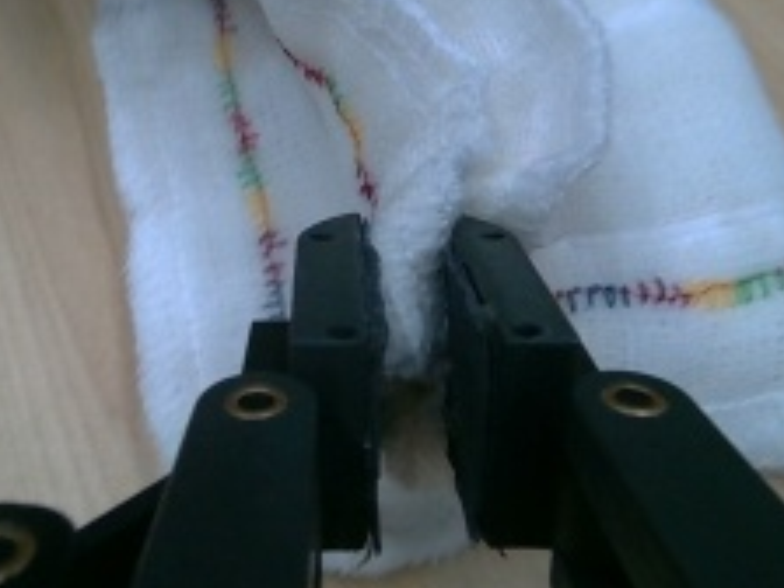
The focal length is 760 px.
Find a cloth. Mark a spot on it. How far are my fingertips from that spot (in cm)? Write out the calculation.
Where the fingertips would meet: at (397, 282), depth ≈ 11.2 cm
Cloth: at (449, 50), depth ≈ 10.2 cm
Ahead = object depth − fingertip depth = 10.2 − 11.2 = -1.0 cm
Right of the fingertips ≈ 0.6 cm
Down from the fingertips ≈ -3.2 cm
Straight-line distance = √(ahead² + right² + down²) = √((-1.0)² + 0.6² + (-3.2)²) = 3.4 cm
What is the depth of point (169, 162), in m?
0.16
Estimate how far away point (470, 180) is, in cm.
10.2
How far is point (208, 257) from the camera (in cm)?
14.8
